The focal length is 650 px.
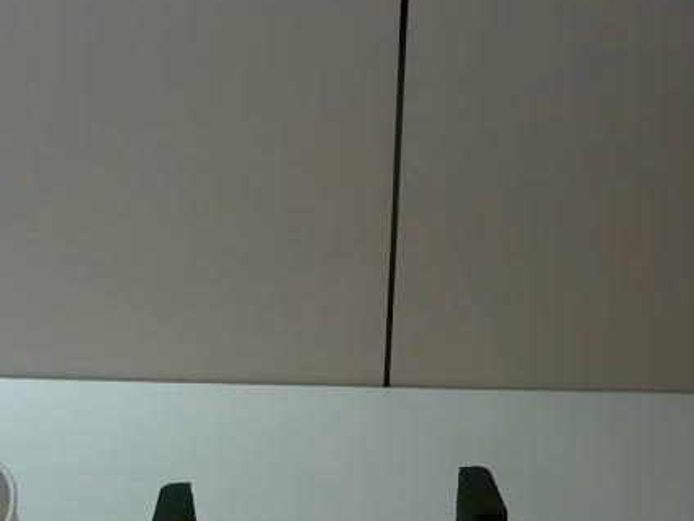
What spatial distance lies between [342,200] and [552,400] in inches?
9.94

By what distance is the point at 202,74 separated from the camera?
46.2 centimetres

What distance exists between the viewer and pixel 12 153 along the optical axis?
0.487 meters

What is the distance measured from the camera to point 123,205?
0.507 metres

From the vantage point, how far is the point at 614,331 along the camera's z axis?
0.555 m

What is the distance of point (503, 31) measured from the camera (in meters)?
0.448

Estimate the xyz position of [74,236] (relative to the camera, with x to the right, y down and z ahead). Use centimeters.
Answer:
(-22.4, -1.9, 52.0)

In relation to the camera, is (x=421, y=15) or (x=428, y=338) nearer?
(x=421, y=15)

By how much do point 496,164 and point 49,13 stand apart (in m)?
0.334

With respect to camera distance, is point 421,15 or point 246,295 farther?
point 246,295

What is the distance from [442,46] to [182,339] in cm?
32.3

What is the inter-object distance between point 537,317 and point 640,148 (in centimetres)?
15.5

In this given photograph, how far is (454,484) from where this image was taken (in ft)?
1.564

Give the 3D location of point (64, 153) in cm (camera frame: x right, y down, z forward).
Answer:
(-21.6, -8.2, 48.7)

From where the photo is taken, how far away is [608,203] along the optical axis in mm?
503

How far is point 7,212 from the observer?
0.509 meters

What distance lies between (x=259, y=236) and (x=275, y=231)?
14 mm

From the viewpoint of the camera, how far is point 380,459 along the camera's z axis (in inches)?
19.52

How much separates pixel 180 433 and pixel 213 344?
0.285ft

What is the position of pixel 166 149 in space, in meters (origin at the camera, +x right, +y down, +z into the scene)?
(-0.137, -0.083, 0.486)
